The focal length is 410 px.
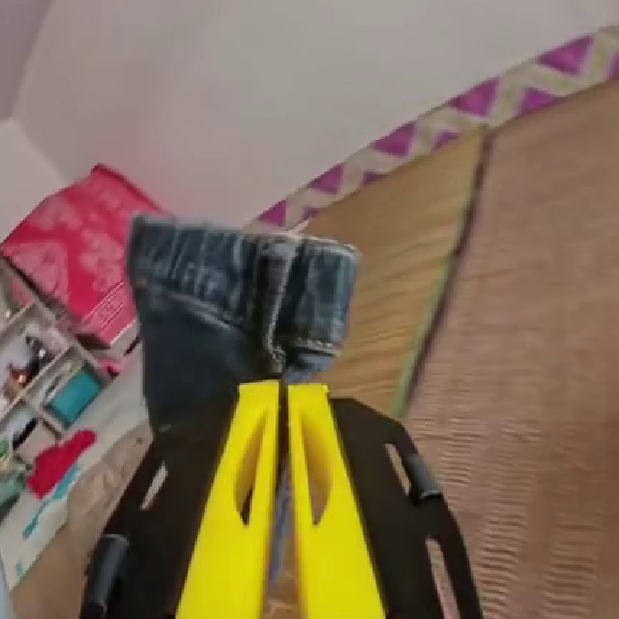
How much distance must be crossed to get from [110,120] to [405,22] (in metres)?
2.069

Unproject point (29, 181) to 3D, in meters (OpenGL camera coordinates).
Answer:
(-2.343, 1.193, -3.016)

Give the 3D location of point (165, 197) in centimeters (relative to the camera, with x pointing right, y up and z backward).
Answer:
(-103.5, 84.7, -290.8)

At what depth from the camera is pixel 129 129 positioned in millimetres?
2625

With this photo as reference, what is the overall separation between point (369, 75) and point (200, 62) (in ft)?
3.200

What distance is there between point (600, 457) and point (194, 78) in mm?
2583

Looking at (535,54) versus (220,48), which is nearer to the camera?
(535,54)

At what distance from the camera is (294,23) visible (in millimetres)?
1815

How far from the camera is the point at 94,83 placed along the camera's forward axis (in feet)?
8.107

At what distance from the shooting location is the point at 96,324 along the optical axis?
2.538 meters

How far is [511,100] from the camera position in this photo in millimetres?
1618

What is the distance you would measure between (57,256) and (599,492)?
3.049 meters

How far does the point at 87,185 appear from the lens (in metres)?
2.809

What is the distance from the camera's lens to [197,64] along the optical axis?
84.50 inches

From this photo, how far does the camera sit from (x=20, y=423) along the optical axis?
2453mm

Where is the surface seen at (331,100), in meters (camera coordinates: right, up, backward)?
(0.118, 1.067, -2.002)

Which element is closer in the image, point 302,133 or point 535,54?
point 535,54

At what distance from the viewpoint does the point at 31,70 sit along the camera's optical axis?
100.90 inches

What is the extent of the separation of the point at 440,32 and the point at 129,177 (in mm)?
2333

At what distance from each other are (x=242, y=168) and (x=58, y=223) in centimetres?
136.9
